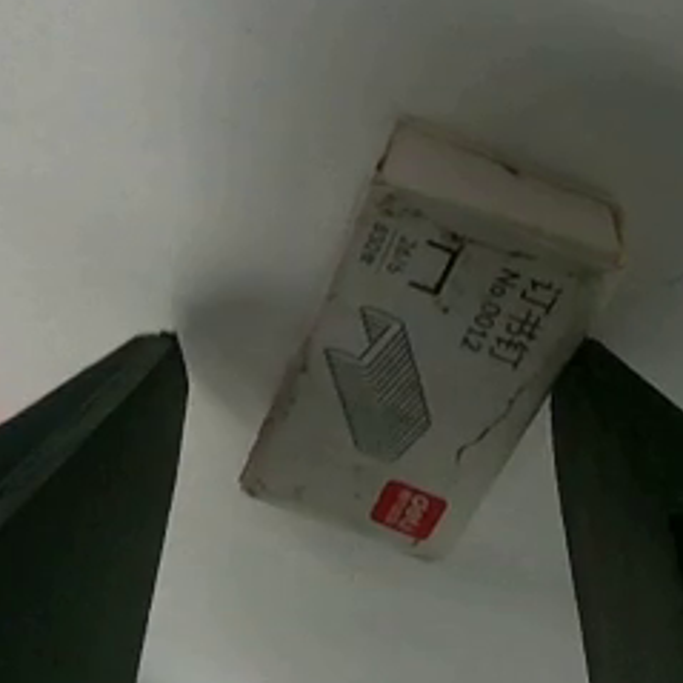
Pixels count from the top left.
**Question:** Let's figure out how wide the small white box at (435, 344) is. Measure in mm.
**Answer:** 29

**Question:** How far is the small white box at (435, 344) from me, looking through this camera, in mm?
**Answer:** 132

